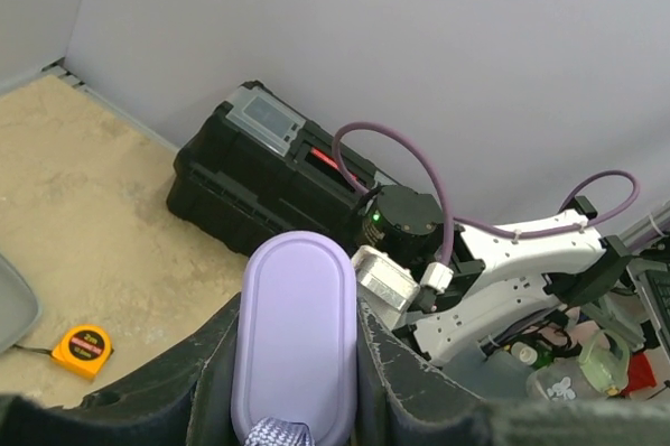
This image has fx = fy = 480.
Suppose a hand passes sideways just in front of the lens, blocking the orange tape measure earlier than the handle. From which side, left or right, did it enter? Left.
Dragging both straight at the camera, does the orange tape measure reach it after the handle? Yes.
In the camera image, the handle is present on which side of the orange tape measure: right or left? Right.
If a photographer sorted just the handle and the orange tape measure into near and far layers, would the orange tape measure go in the foreground or the background? The background.
